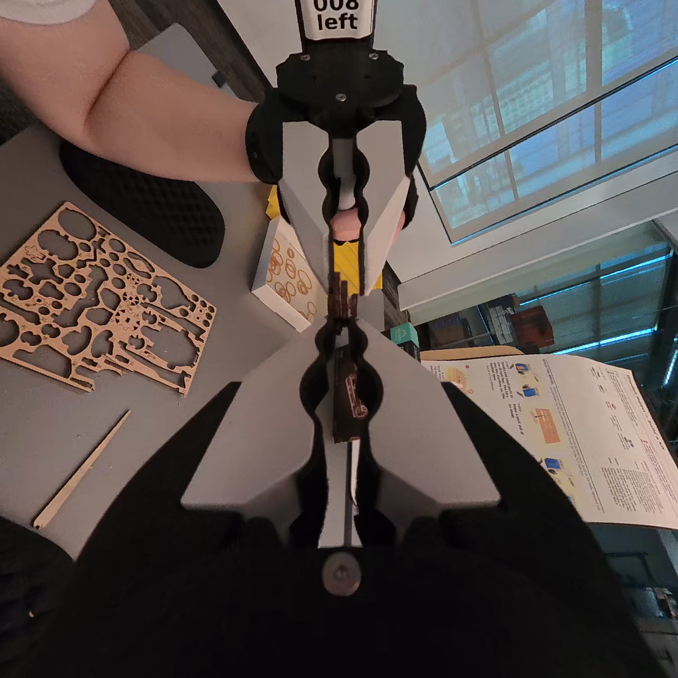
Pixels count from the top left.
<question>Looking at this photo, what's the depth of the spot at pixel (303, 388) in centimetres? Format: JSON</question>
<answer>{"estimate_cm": 9}</answer>
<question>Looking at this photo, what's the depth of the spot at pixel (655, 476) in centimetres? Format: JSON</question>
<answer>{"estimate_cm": 48}</answer>
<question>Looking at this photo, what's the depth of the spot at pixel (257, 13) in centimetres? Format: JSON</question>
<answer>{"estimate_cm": 215}</answer>
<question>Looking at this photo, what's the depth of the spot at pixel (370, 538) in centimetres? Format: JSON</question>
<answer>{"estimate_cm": 54}</answer>
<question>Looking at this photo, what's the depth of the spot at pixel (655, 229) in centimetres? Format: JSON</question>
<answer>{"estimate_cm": 287}</answer>
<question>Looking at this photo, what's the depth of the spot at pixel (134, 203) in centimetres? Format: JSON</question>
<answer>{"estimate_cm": 37}</answer>
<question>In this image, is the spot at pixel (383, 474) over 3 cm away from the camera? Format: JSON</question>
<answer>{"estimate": true}</answer>
